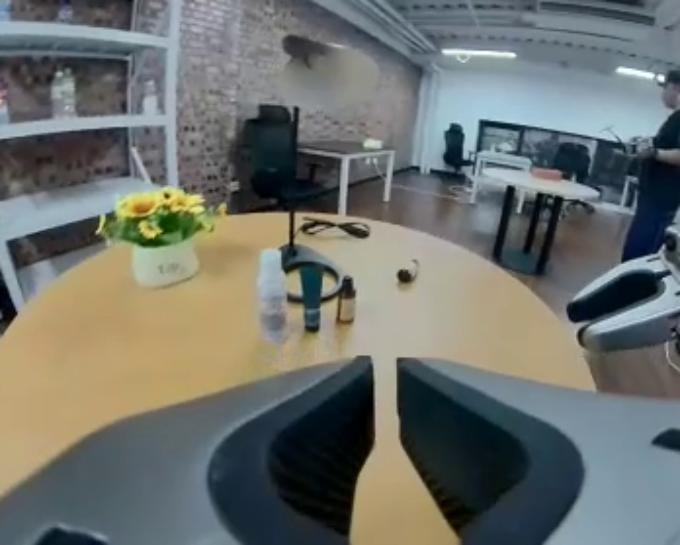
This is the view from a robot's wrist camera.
- the surface at [520, 237] depth (metres): 3.00
- excess range of the surface at [452, 163] relative to the surface at [446, 194] (metres): 0.85
- the surface at [425, 116] depth (metres): 5.37
- depth reading for the surface at [118, 159] (metres): 1.75
- farther from viewpoint the surface at [221, 266] vs the surface at [389, 338]: surface at [221, 266]
- distance between the surface at [389, 338] and the surface at [221, 266] (metres): 0.39
